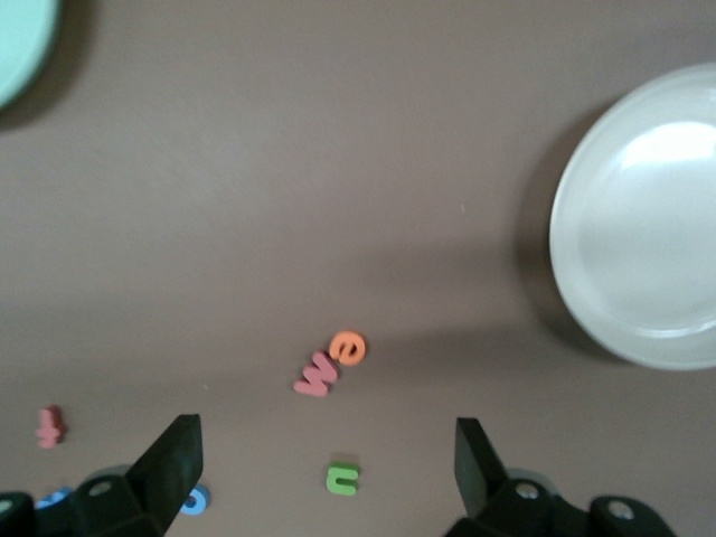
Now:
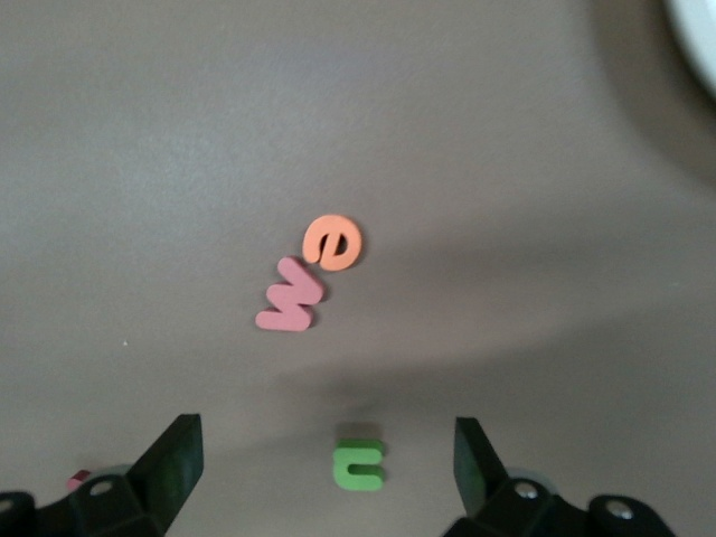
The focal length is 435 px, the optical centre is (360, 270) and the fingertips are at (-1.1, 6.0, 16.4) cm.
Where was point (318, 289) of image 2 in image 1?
[335, 372]
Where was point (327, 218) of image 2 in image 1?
[345, 332]
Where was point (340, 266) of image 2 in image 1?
[351, 363]
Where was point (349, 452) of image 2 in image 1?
[338, 470]
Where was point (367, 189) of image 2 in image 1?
[373, 319]
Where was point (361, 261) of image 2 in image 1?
[364, 359]
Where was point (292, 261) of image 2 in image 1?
[321, 354]
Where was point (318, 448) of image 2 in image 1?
[317, 465]
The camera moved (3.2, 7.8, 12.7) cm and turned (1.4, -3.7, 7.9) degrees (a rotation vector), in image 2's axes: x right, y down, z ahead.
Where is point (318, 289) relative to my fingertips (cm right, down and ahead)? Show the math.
Same point in image 1: (335, 372)
Lens distortion: small
Corrected for the turn = (335, 372) rotated by (-1.4, 3.7, -7.9) degrees = (378, 384)
Disparity in y = 384 − 289 = 95 px
Pixels from centre = 384 − 270 = 114 px
Depth = (focal length × move down − pixels from centre × move ahead) / disparity = (435 × 7.8 − 114 × 12.7) / 95 = (3393 − 1447.8) / 95 = 1945.2 / 95 = 20.5 cm
Right of the camera = (x − centre x) × depth / focal length = (318 − 360) × 20.5 / 435 = -2.0 cm
Down from the camera = (y − centre y) × depth / focal length = (289 − 270) × 20.5 / 435 = 0.9 cm
From the fingertips = (right, down, depth) − fingertips = (-2.0, 0.9, 20.5) − (-1.1, 6.0, 16.4) = (-0.9, -5.1, 4.1) cm
Would closing now pinch that exact spot? no
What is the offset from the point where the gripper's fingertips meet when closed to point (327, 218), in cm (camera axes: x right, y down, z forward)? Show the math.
Same point in image 1: (345, 332)
Lens distortion: small
Corrected for the turn = (345, 332) rotated by (-1.4, 3.7, -7.9) degrees = (382, 342)
Disparity in y = 342 − 218 = 124 px
Pixels from centre = 342 − 270 = 72 px
Depth = (focal length × move down − pixels from centre × move ahead) / disparity = (435 × 7.8 − 72 × 12.7) / 124 = (3393 − 914.4) / 124 = 2478.6 / 124 = 20.0 cm
Right of the camera = (x − centre x) × depth / focal length = (327 − 360) × 20.0 / 435 = -1.5 cm
Down from the camera = (y − centre y) × depth / focal length = (218 − 270) × 20.0 / 435 = -2.4 cm
From the fingertips = (right, down, depth) − fingertips = (-1.5, -2.4, 20.0) − (-1.1, 6.0, 16.4) = (-0.4, -8.4, 3.6) cm
Would closing now pinch that exact spot? no
